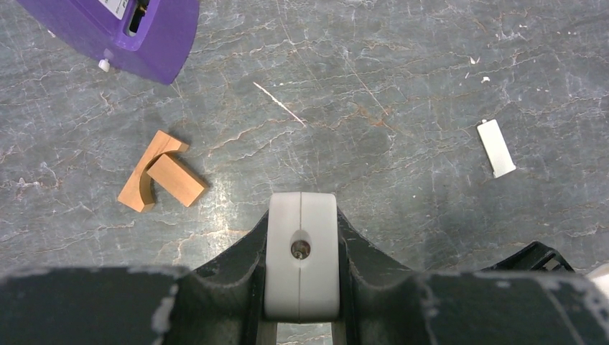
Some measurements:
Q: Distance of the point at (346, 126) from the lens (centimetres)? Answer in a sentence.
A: The depth of the point at (346, 126) is 32.7 cm.
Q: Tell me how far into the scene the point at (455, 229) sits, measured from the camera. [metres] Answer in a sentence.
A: The estimated depth of the point at (455, 229) from the camera is 0.338 m.
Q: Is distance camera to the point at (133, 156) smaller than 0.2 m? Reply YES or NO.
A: NO
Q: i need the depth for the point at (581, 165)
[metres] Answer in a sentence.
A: From the lens, the point at (581, 165) is about 0.354 m away.
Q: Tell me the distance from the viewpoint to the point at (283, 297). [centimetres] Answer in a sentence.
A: From the viewpoint of this photo, the point at (283, 297) is 8.3 cm away.
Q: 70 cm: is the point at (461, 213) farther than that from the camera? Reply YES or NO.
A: NO
